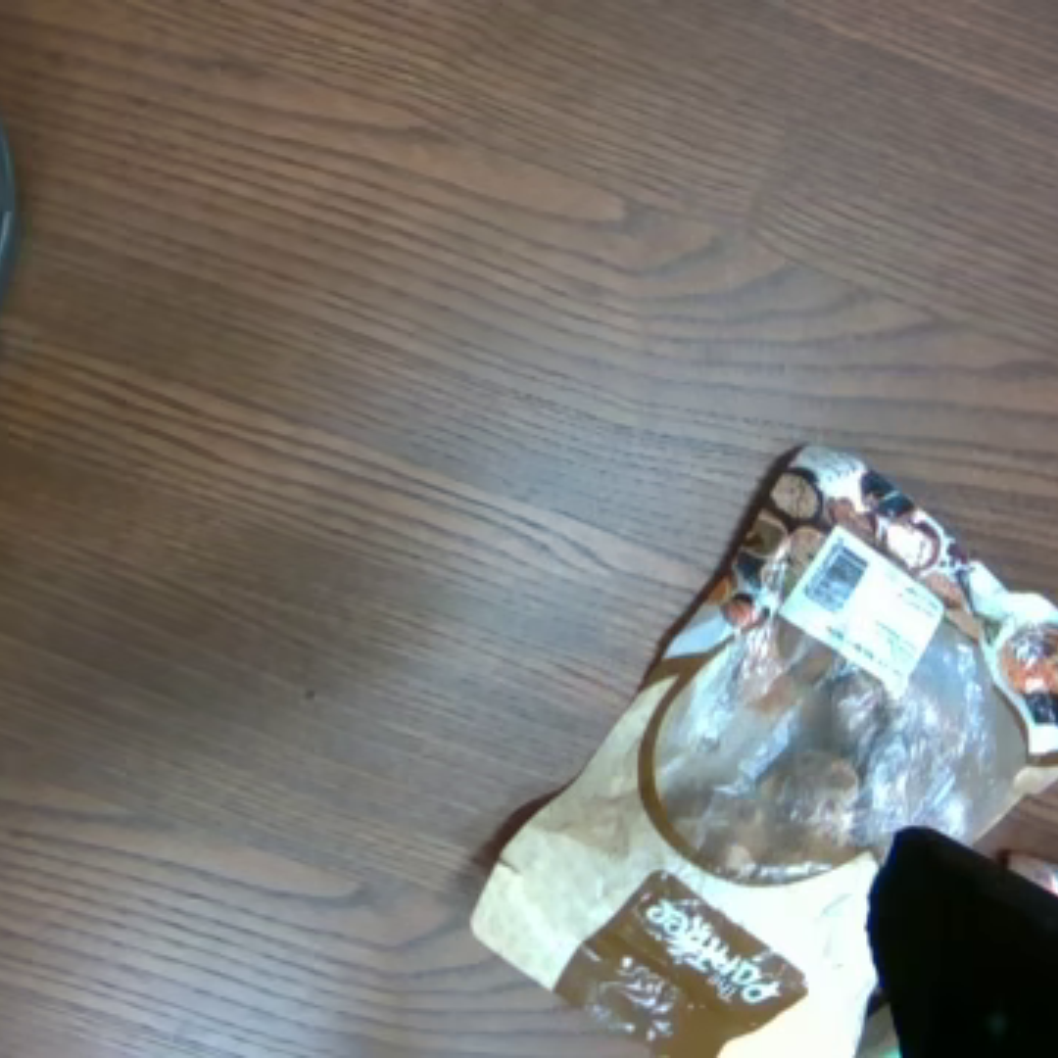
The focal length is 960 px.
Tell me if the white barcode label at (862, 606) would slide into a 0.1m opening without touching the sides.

yes

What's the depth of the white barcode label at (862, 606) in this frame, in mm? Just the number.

346

